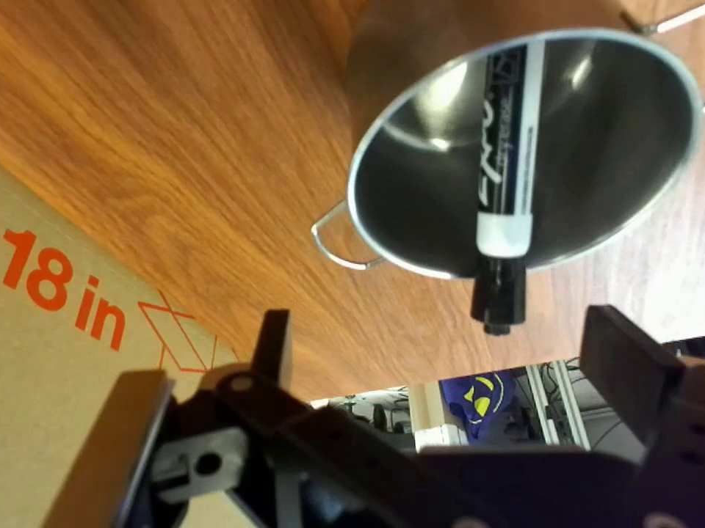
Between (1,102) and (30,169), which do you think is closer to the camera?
(1,102)

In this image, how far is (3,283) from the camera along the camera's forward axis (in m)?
0.237

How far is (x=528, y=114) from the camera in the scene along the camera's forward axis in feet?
0.487

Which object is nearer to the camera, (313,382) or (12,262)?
(12,262)

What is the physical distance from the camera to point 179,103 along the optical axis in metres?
0.212

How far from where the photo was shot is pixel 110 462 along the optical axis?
0.087 m

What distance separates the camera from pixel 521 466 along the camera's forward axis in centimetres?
9.0

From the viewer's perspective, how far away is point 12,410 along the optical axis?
0.738ft

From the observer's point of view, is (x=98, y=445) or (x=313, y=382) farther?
(x=313, y=382)

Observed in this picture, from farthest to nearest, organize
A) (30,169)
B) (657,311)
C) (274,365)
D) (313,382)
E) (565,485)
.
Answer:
(313,382)
(657,311)
(30,169)
(274,365)
(565,485)

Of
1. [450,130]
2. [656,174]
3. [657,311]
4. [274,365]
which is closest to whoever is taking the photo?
[274,365]

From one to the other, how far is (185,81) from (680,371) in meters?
0.184

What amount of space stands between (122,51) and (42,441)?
169 millimetres

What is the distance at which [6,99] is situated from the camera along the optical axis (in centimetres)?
21.0

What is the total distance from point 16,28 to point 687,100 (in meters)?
0.209

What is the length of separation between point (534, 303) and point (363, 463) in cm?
27.7

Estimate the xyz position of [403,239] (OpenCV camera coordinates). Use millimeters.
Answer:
(17, -8, 181)

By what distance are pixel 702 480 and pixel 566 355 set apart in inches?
13.45

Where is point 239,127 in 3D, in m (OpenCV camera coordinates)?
(-0.047, -0.056, 0.223)

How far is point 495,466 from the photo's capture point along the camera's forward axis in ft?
0.295

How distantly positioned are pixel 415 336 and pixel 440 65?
0.267 meters

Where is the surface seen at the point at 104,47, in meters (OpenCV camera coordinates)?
(-0.089, -0.078, 0.192)

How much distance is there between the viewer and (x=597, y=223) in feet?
0.560
